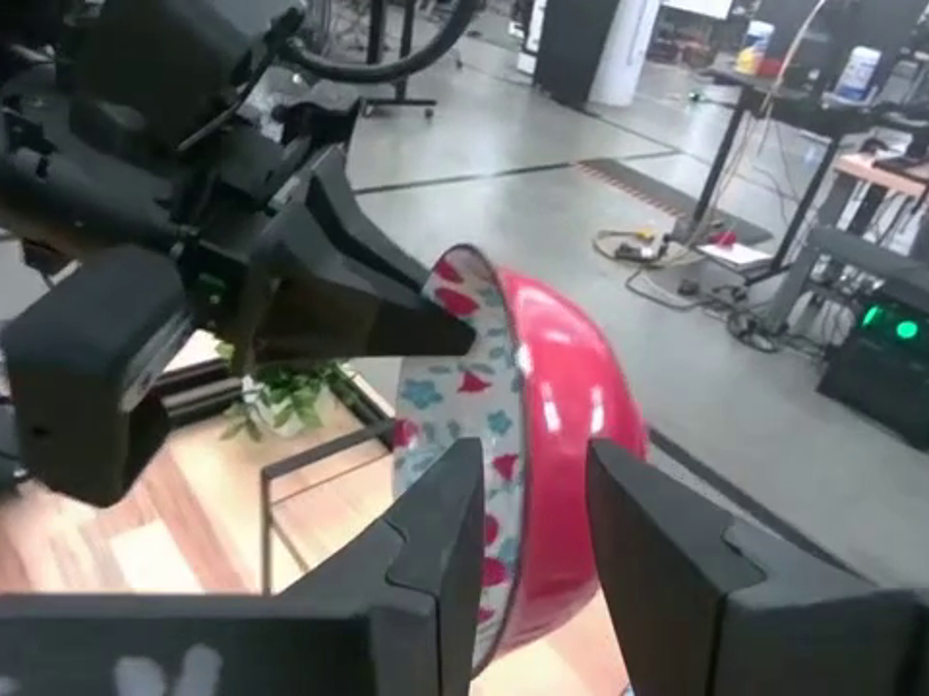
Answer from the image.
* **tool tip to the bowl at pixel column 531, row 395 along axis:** 0.027 m
